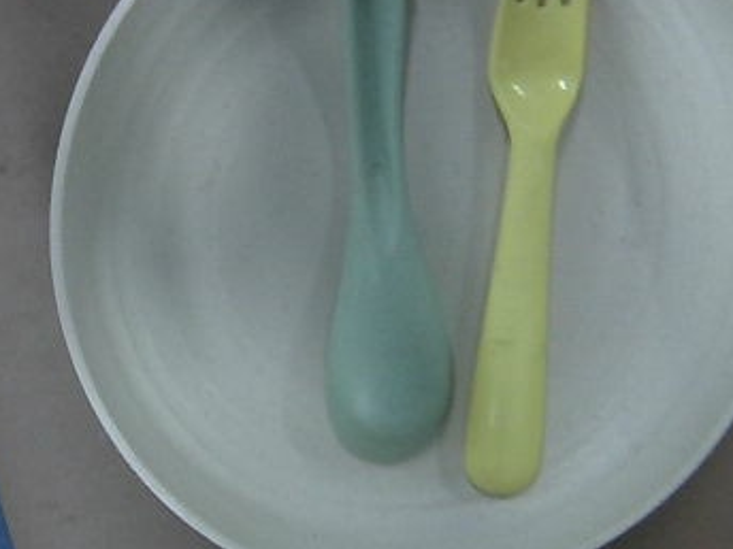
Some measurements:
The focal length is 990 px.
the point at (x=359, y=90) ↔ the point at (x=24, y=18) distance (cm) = 8
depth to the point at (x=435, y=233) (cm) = 26
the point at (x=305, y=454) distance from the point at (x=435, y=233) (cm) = 7
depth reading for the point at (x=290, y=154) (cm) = 25
